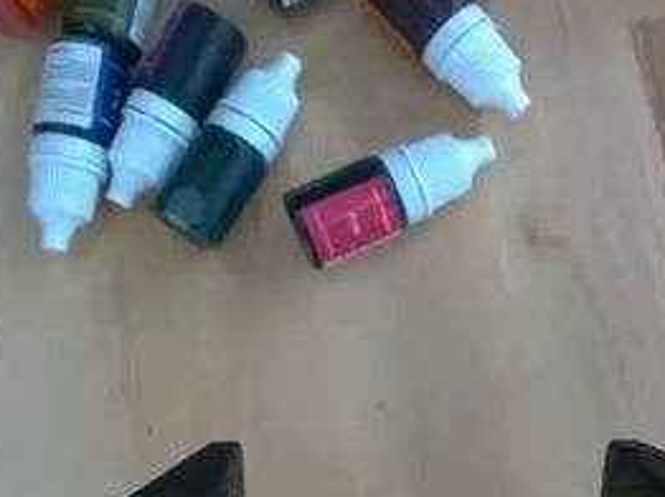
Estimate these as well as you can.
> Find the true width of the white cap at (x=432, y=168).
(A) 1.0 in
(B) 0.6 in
B
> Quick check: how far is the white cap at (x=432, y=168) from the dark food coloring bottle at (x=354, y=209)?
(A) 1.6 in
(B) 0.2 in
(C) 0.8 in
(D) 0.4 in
C
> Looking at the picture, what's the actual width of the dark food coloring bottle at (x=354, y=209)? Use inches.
0.7 in
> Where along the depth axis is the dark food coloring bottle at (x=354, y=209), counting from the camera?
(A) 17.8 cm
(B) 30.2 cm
A
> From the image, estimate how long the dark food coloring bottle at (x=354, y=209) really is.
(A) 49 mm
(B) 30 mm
A
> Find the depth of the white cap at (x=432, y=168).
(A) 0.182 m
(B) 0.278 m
A
